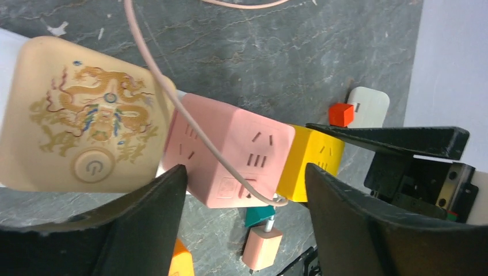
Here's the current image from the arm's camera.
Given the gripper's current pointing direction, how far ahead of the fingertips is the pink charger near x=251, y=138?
Still 0.013 meters.

